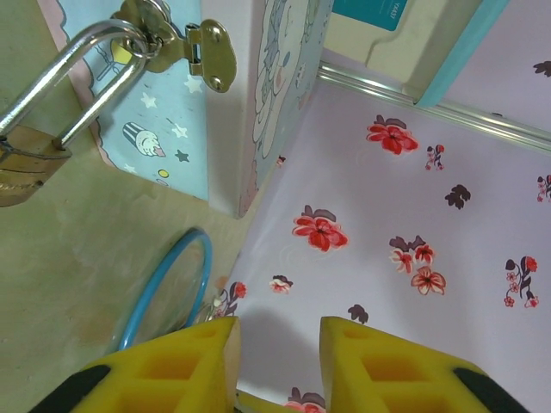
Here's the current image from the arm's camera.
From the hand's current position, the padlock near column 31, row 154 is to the left.
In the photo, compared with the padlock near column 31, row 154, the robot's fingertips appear lower.
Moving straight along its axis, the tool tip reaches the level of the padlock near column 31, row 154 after 2.4 centimetres.
